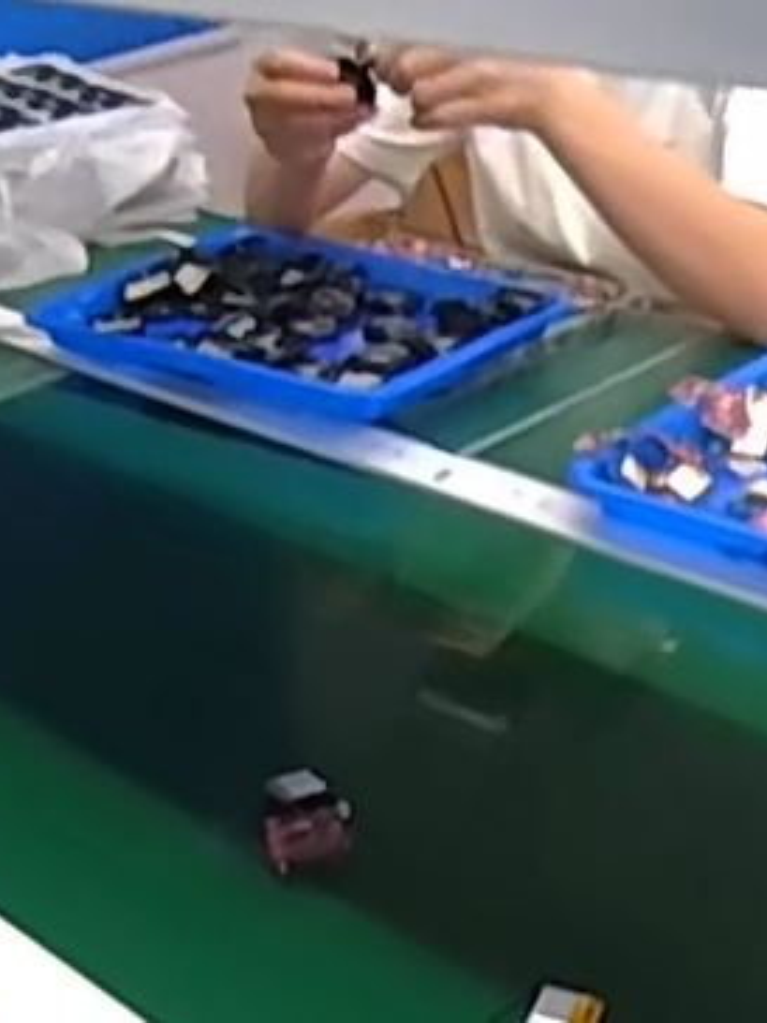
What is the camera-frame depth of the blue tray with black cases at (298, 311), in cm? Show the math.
Opposite edges: (28, 321), (564, 300)
Physical size across the line of sight ≈ 39.2 cm
Size in pixels = √((564 − 28)² + (321 − 300)²) = 536 px
Focal length ≈ 1660 px
Depth = focal length × physical size ÷ size in pixels = 1660 × 39.2 ÷ 536 = 121.4 cm
